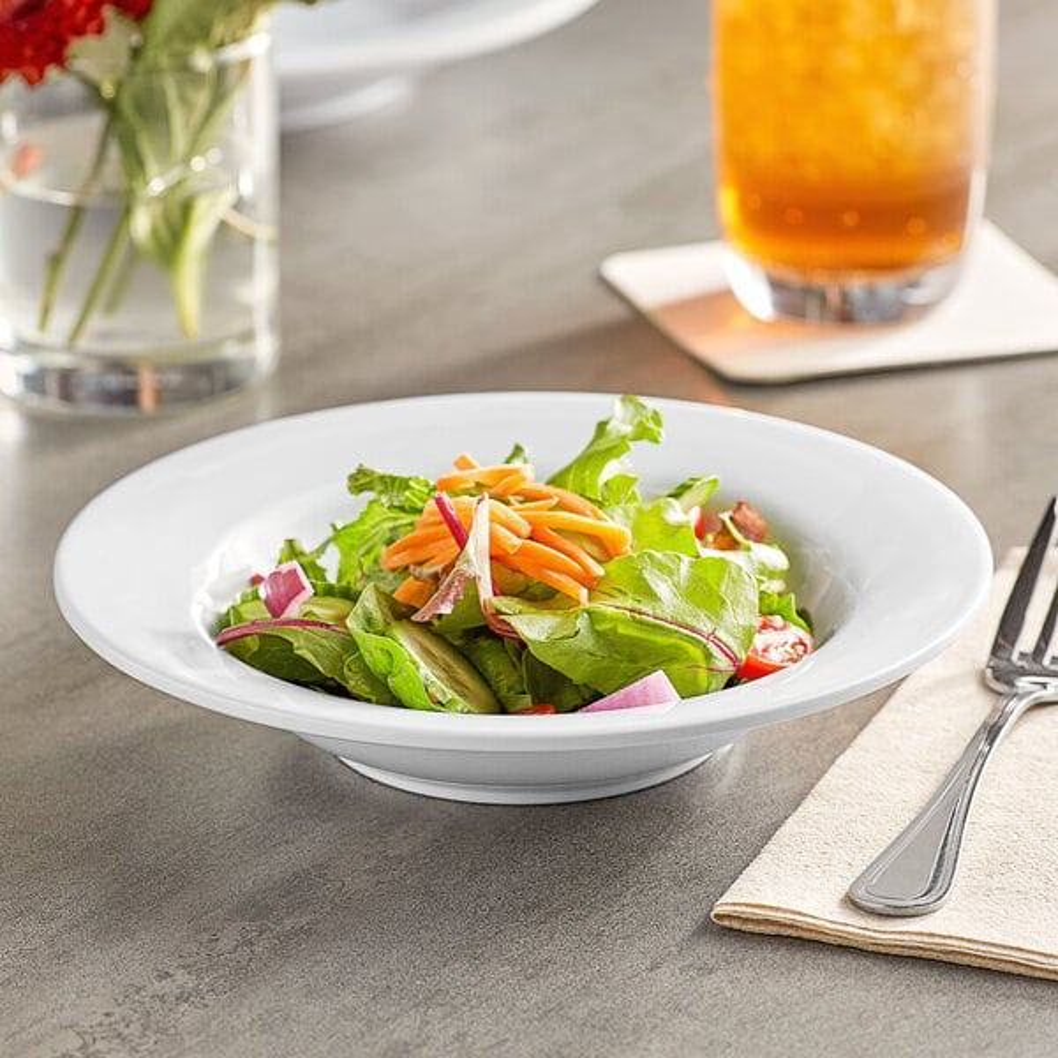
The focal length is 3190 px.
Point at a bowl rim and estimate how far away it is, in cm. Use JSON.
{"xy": [505, 729], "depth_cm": 75.0}
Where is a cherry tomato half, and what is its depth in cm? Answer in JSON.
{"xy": [774, 648], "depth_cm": 83.3}
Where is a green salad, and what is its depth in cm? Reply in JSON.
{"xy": [529, 588], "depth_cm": 82.7}
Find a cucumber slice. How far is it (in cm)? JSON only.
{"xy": [445, 670], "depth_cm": 81.0}
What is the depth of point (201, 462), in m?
0.914
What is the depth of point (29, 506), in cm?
103.7
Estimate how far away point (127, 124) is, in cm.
104.6
